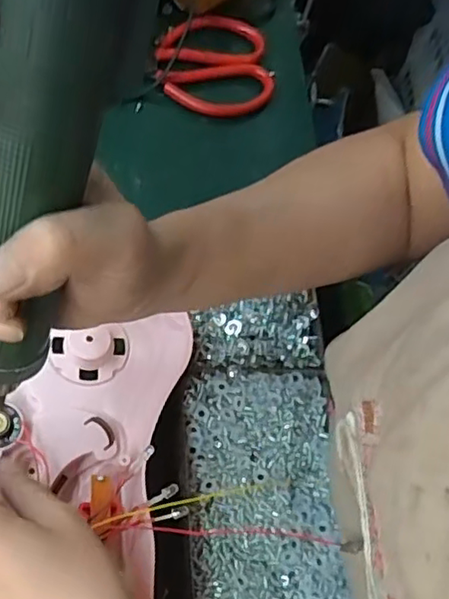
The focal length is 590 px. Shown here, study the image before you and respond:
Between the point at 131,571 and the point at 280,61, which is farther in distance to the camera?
the point at 280,61

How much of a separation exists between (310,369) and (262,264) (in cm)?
11.6

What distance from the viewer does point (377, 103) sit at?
4.005 ft

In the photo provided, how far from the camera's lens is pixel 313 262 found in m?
0.358

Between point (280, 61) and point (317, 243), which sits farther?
point (280, 61)

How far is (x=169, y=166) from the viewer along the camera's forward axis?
53.4cm

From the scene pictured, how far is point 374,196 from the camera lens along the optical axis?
0.360 m

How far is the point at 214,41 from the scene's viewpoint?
593 mm

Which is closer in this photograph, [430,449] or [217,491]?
[430,449]

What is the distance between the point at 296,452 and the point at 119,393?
121 millimetres

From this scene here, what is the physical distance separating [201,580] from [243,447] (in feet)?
0.284

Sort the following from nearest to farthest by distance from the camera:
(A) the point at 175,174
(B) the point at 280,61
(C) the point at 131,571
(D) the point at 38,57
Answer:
1. (D) the point at 38,57
2. (C) the point at 131,571
3. (A) the point at 175,174
4. (B) the point at 280,61

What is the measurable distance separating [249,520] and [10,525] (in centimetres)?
16.8

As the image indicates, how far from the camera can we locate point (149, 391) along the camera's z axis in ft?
1.218

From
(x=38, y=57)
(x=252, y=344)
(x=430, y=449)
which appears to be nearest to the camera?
(x=38, y=57)

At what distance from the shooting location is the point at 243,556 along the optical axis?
35.4 cm

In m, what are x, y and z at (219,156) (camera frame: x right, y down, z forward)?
(-0.010, -0.120, 0.549)

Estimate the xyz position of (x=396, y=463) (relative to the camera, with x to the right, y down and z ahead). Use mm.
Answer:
(66, 68, 248)

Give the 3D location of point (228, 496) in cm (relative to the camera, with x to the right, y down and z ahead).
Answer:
(0.1, 12.6, 36.7)

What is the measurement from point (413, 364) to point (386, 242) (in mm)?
143

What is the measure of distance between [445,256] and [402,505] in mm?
119

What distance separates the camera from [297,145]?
1.867 feet

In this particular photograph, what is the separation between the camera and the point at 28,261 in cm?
18.1
